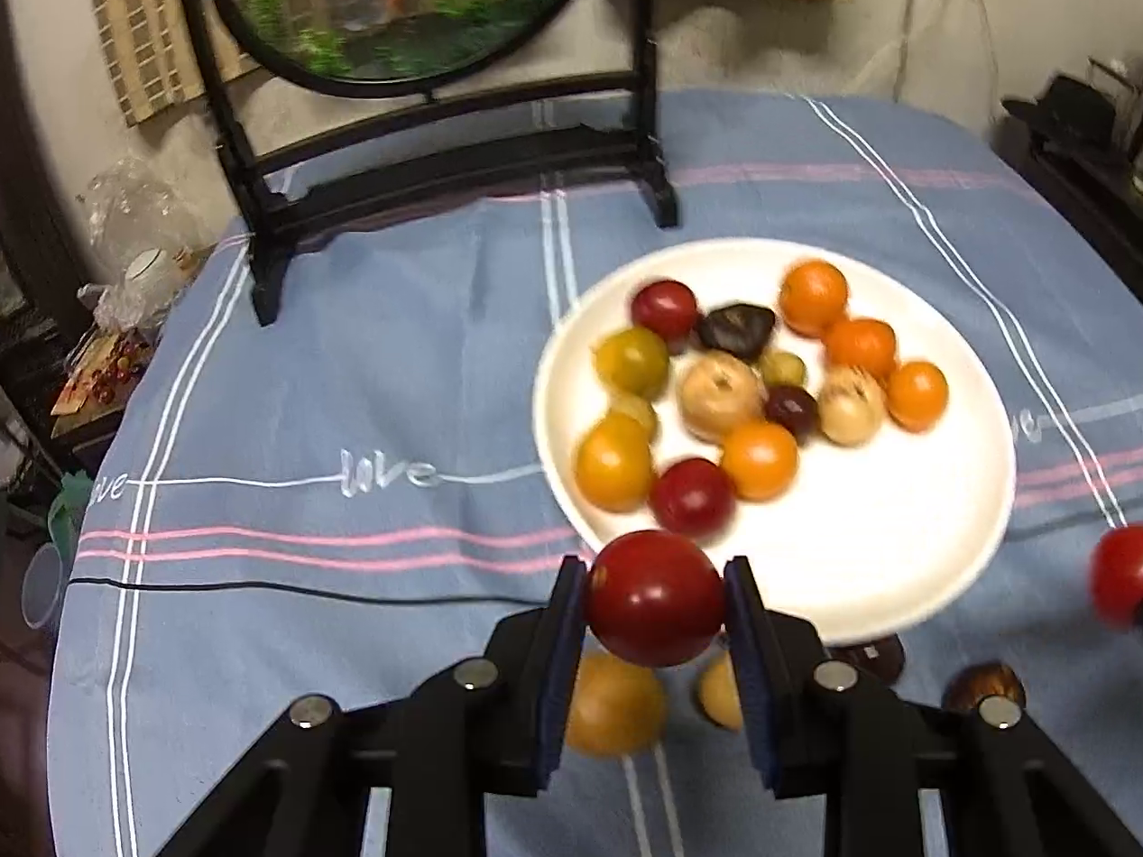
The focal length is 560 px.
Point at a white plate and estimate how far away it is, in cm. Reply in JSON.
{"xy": [885, 530], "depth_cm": 25.7}
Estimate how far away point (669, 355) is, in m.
0.288
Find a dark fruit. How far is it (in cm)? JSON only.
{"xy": [654, 591], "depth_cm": 10.8}
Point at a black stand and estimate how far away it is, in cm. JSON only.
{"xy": [585, 152], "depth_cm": 41.9}
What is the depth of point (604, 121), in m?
0.524
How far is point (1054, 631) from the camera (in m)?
0.219
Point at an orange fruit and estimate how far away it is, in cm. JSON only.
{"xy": [815, 290], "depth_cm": 30.5}
